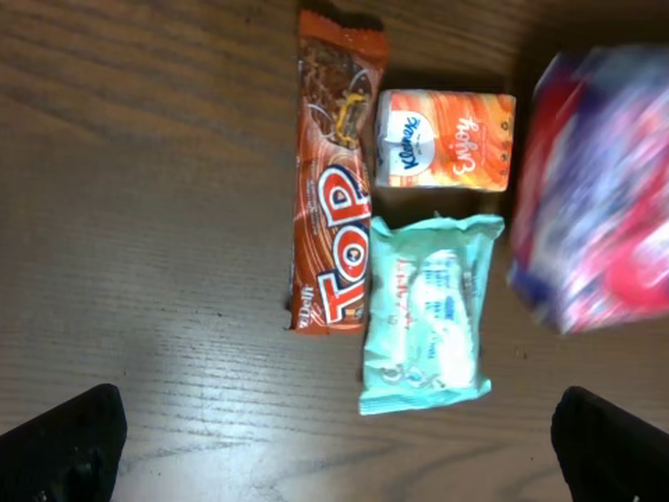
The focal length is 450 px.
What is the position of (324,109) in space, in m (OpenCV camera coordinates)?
(-0.006, -0.075, 0.241)

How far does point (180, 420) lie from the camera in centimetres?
28.5

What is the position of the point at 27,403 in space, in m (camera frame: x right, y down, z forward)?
(-0.180, 0.089, 0.263)

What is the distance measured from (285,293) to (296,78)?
0.407 feet

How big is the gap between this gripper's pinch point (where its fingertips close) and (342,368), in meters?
0.207

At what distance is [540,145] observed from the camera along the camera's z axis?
258 millimetres

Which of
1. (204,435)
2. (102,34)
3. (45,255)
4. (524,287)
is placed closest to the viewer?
(102,34)

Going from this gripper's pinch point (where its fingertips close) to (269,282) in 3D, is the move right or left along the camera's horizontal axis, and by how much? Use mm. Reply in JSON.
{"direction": "left", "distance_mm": 38}

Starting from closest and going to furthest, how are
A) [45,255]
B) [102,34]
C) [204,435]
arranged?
[102,34]
[45,255]
[204,435]

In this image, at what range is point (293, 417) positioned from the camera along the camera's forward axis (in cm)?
30.0

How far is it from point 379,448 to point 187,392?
140 mm

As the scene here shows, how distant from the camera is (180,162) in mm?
246

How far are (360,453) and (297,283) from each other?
14.3cm

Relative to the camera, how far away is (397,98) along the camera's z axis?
0.239 metres

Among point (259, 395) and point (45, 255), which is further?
point (259, 395)

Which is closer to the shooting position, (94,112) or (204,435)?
(94,112)

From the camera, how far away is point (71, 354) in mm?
261

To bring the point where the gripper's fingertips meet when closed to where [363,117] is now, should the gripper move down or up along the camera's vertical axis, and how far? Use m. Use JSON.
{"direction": "up", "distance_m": 0.106}

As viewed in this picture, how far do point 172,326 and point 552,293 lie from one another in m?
0.219

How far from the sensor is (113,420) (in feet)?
0.324

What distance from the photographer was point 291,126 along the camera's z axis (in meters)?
0.253

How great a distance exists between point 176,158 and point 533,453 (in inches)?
13.18

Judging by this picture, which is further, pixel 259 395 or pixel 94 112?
pixel 259 395

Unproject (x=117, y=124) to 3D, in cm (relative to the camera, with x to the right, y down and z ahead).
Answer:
(-11.3, -6.6, 23.5)

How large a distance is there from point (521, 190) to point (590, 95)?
0.064 m

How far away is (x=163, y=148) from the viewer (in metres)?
0.243

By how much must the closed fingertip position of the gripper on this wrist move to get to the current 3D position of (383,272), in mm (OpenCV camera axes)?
(29, -22, 163)
